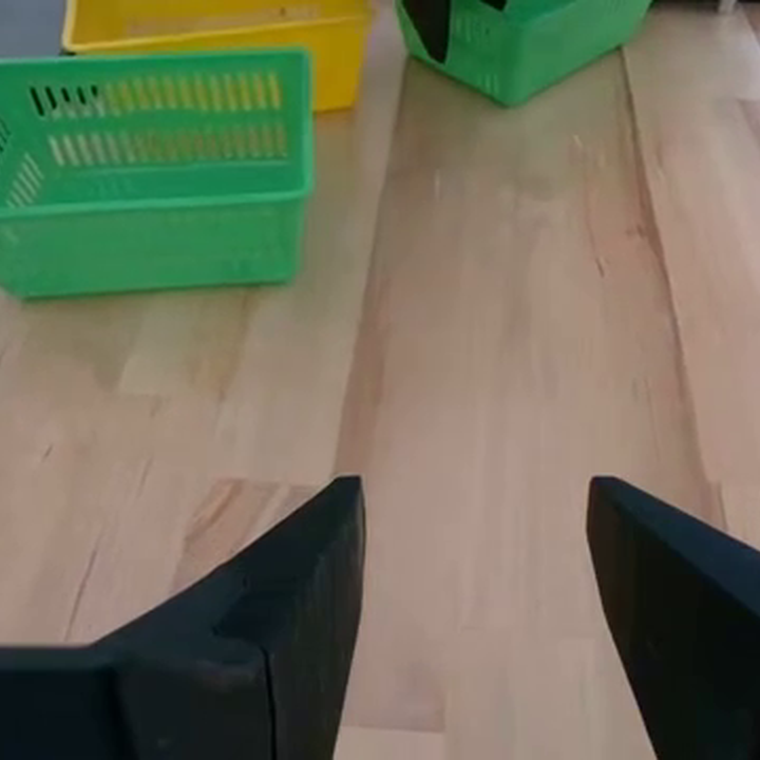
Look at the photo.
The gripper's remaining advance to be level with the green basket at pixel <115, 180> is 0.264m.
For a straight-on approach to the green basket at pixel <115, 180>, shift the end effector 0.166m to the left and 0.031m up.
